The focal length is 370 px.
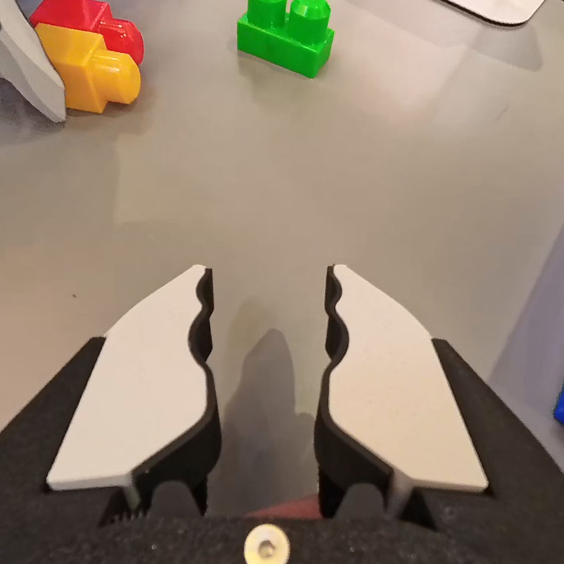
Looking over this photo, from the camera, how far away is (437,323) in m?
0.190

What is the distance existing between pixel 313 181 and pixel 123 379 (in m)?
0.178

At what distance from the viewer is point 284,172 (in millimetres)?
228

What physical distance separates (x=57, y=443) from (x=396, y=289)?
0.170 meters

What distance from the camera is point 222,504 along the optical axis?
0.141m

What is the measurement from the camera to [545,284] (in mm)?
210

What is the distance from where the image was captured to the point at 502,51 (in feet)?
1.039

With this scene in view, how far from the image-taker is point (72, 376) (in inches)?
3.08

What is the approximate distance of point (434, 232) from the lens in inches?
8.62

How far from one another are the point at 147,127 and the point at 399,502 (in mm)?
242

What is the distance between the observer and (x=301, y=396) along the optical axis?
16.5 cm

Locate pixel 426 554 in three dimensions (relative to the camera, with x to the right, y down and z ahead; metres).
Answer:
(0.019, 0.037, 0.048)

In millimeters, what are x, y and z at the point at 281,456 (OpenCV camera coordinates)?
(0, 74, 152)

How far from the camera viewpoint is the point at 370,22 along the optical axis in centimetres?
31.7

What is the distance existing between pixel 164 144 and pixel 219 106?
50 millimetres

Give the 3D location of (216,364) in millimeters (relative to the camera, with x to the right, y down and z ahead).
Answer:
(-31, 39, 167)

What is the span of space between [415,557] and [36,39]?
260 mm
